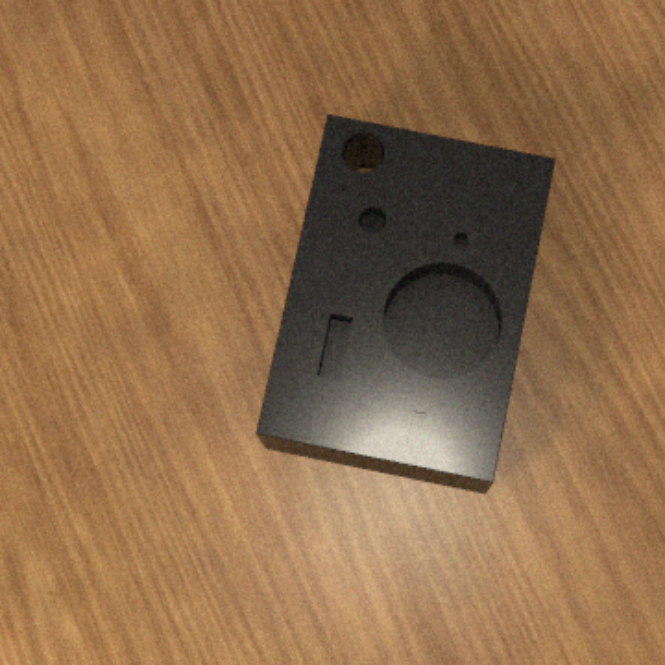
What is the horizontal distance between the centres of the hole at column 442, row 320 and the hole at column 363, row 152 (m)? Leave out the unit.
0.09
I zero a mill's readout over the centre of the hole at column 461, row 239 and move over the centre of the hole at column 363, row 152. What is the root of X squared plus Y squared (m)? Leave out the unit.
0.06
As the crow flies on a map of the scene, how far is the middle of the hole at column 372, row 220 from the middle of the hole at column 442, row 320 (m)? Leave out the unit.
0.06
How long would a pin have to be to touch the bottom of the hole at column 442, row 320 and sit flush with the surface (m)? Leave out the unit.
0.02
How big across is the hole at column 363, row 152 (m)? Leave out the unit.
0.02
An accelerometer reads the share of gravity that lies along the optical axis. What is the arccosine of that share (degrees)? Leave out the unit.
12
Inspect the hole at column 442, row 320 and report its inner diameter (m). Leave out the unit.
0.05
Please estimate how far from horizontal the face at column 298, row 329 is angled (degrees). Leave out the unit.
0
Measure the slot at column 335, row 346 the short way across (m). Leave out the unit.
0.01
